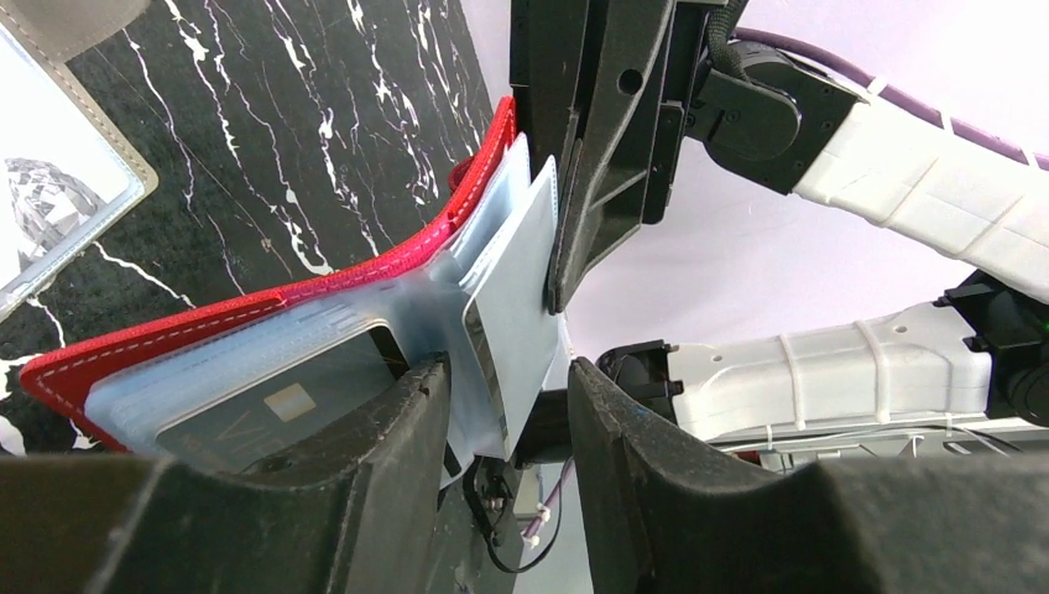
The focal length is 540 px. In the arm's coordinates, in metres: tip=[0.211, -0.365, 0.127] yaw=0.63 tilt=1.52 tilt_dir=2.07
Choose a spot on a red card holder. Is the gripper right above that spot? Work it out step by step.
Red card holder: at (155, 340)
Going straight down, the gripper lands at: (187, 413)
Gap right in the image ~ -0.064 m
Gap up in the image ~ -0.014 m (as if seen from straight overhead; perspective puts the point's pixel above the landing spot)
Image right, in the arm's axes = (cos(yaw), sin(yaw)) = (cos(0.63), sin(0.63)) = (0.808, 0.589)
Image up, in the arm's axes = (-sin(yaw), cos(yaw)) = (-0.589, 0.808)
Move = gap right * image right + gap up * image up = -0.064 * (0.808, 0.589) + (-0.014) * (-0.589, 0.808) = (-0.043, -0.049) m
New position = tip + move = (0.211, -0.365) + (-0.043, -0.049) = (0.168, -0.414) m
Length of the move = sqrt((-0.043)**2 + (-0.049)**2) = 0.065 m
Lined up (within 0.02 m)? 0.065 >= 0.02, so no
